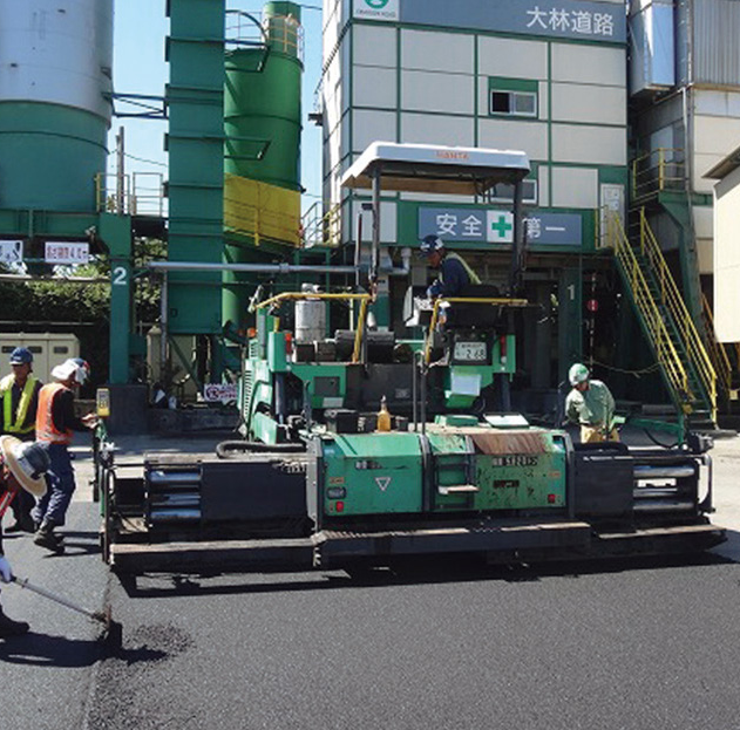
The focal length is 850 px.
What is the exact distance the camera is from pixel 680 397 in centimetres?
1737

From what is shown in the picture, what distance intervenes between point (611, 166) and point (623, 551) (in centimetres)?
1678

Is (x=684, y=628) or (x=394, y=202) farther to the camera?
(x=394, y=202)

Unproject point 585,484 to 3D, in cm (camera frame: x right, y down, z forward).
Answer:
(164, 91, 646)

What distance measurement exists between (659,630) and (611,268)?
59.4ft

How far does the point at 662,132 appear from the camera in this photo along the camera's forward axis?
21.4m

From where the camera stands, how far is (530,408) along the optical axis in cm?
1942

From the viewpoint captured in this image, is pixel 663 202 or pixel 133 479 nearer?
pixel 133 479

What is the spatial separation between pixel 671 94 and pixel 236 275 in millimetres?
11663

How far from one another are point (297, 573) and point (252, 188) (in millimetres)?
16229

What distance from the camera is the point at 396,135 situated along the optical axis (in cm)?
2024

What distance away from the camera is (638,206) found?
2120 cm

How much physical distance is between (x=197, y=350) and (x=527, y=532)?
17.1 metres

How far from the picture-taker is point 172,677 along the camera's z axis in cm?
423

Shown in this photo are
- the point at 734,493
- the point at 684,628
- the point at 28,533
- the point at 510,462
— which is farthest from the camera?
the point at 734,493

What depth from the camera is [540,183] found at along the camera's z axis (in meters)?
20.8

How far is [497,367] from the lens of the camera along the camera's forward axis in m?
7.07

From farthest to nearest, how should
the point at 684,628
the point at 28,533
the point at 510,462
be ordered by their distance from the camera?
the point at 28,533
the point at 510,462
the point at 684,628

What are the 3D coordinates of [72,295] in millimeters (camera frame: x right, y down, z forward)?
(-10716, -2488, 30374)

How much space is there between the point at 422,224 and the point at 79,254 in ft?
25.2

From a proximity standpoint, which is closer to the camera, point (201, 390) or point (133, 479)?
point (133, 479)

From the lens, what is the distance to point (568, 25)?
2107 cm

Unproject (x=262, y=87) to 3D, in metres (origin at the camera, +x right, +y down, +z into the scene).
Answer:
(-2.82, -7.26, 22.09)
